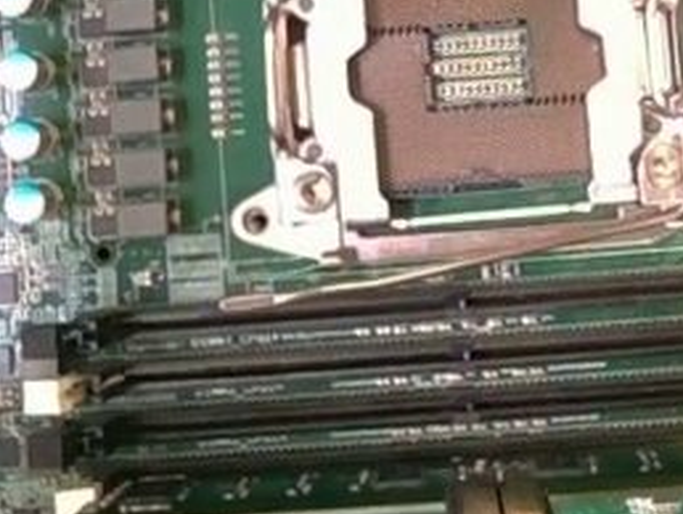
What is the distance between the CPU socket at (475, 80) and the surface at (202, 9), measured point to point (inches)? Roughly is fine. 2 inches
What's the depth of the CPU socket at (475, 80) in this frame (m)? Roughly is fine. 0.21 metres
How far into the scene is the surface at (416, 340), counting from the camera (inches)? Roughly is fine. 8 inches
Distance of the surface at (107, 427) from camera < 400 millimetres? Yes
